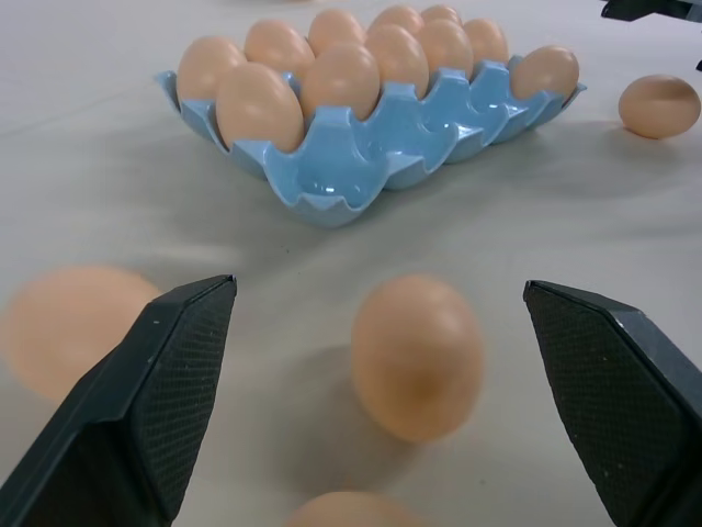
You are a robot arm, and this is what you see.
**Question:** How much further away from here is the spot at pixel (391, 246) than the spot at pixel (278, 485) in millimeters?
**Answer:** Around 79 millimeters deeper.

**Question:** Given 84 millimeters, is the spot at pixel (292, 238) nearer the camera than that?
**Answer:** no

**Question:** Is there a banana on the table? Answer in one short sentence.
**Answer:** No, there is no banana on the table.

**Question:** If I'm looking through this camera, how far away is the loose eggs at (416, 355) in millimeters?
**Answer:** Maybe 111 millimeters.

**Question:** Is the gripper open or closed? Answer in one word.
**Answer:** Open

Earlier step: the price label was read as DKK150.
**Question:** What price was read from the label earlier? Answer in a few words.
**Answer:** DKK150

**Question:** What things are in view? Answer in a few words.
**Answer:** Brown eggs, a blue egg tray, black gripper fingers

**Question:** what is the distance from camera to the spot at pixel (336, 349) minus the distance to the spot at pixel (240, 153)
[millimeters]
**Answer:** -42 millimeters, approximately.

